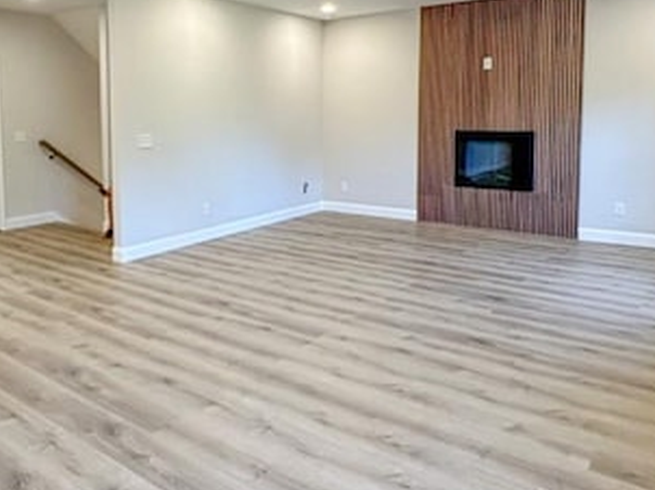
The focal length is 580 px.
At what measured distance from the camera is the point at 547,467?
8.61ft

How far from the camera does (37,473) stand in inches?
90.9

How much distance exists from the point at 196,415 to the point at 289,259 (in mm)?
3020

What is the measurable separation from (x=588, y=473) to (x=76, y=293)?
3583 mm

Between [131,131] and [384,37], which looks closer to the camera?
[131,131]

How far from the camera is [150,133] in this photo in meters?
5.56

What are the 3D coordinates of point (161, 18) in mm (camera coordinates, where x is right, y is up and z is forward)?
(-1716, 2335, 5503)

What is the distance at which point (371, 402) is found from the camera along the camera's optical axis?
3.05 metres

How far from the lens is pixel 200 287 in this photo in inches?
187

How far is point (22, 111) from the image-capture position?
6.72m

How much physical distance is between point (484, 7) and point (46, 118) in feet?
18.6

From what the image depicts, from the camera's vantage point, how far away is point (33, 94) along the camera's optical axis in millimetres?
6796

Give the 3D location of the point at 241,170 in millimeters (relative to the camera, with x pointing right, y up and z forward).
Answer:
(-1087, 943, 6944)

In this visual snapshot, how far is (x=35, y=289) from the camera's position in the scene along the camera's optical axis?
458 cm

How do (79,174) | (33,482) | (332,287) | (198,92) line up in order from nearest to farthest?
1. (33,482)
2. (332,287)
3. (198,92)
4. (79,174)

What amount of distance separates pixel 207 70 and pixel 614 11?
4.34 metres

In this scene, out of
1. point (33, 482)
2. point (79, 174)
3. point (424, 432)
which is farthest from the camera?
point (79, 174)

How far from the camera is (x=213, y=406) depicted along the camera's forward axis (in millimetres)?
2912

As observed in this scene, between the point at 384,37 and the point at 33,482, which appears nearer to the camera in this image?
the point at 33,482

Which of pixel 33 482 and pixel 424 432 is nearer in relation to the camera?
pixel 33 482

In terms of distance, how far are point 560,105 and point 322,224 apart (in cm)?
304

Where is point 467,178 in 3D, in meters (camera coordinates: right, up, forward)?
(1.65, 0.89, 7.52)

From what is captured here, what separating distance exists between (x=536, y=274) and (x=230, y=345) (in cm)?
300
